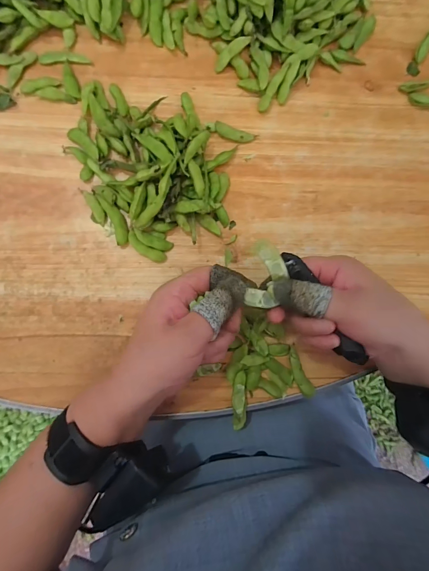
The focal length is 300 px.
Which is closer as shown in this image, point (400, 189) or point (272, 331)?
point (272, 331)

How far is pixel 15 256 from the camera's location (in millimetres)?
299

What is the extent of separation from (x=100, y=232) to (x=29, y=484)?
0.707 feet

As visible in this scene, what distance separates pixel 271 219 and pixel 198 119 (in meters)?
0.128

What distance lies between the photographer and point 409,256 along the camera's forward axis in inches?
12.48

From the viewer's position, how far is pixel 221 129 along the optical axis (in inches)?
12.27

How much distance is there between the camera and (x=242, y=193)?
0.315m

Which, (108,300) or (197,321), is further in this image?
(108,300)

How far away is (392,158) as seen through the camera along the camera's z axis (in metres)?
0.326

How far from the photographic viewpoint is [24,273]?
299 millimetres

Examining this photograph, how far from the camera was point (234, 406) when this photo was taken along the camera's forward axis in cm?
29.4

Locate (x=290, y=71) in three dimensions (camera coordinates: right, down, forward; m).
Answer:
(0.078, -0.221, 0.313)

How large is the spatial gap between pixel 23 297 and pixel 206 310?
19.6 centimetres

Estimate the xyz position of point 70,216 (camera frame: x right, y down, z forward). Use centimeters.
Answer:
(-14.5, -7.0, 30.6)

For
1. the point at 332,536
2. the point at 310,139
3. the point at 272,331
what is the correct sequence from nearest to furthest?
the point at 332,536 < the point at 272,331 < the point at 310,139

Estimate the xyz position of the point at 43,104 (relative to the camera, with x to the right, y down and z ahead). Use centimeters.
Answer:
(-17.3, -18.4, 30.9)

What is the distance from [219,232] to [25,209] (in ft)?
0.637

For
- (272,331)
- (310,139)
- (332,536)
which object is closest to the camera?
(332,536)

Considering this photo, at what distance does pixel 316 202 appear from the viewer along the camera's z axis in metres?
0.318

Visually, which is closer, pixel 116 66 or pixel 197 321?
pixel 197 321

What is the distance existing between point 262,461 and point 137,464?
0.129 m

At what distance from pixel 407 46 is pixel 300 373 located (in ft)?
1.236

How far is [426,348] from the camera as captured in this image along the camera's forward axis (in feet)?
0.767
